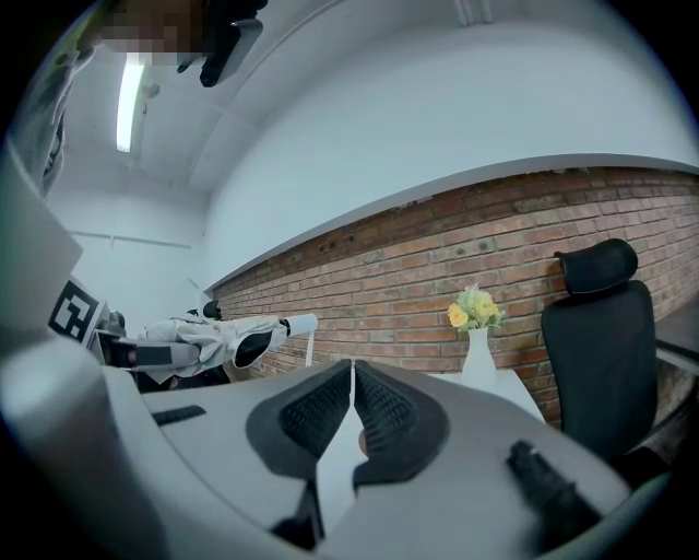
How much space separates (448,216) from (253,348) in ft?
2.379

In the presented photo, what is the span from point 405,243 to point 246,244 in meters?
1.179

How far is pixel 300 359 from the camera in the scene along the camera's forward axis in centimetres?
98.1

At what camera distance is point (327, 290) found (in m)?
0.880

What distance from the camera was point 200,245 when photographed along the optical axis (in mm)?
2240

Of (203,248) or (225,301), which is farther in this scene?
(203,248)

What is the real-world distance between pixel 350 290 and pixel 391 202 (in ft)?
1.430

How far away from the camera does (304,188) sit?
82.1cm

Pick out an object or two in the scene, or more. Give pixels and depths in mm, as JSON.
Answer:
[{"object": "umbrella", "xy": [218, 338], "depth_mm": 164}]

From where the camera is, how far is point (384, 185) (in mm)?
572

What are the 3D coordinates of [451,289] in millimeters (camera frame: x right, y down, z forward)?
(376, 32, 562)

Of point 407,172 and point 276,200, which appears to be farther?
point 276,200

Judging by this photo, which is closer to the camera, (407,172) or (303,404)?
(303,404)

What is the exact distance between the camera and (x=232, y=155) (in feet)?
6.154

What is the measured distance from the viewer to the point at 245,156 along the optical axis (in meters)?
1.497

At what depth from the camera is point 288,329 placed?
245 mm

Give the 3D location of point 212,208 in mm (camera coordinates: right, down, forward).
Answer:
(-2252, -1181, 2108)

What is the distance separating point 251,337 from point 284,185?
1051 millimetres
